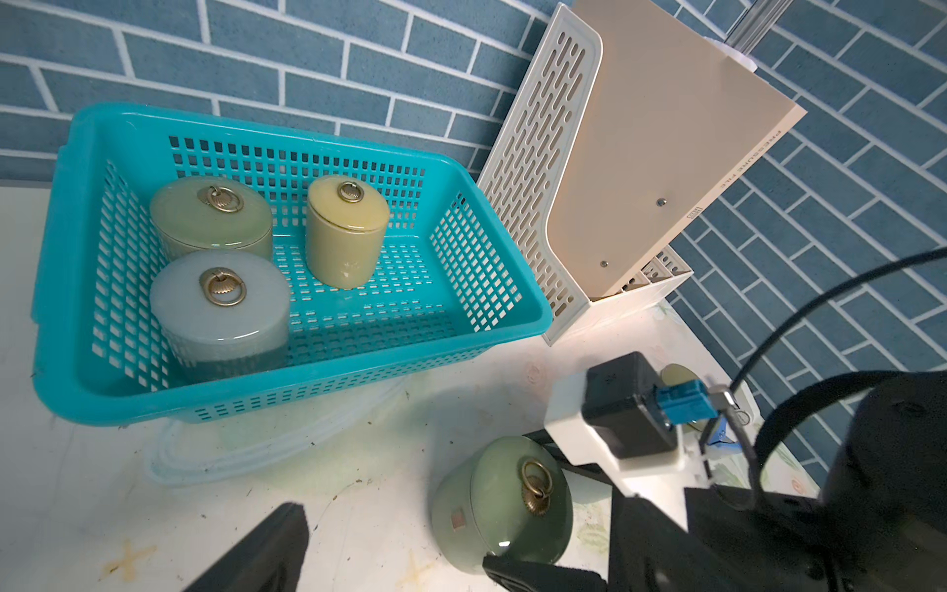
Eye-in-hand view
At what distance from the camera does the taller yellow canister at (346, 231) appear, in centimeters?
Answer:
It's about 31.8 centimeters away.
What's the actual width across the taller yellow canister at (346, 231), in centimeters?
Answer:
Roughly 7.6 centimeters.
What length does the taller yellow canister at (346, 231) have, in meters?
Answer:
About 0.113 meters.
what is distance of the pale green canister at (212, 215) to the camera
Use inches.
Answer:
10.0 inches from the camera.
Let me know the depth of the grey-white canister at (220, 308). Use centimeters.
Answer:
Maybe 21.8 centimeters.
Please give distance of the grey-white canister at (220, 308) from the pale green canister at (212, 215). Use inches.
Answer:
~3.3 inches
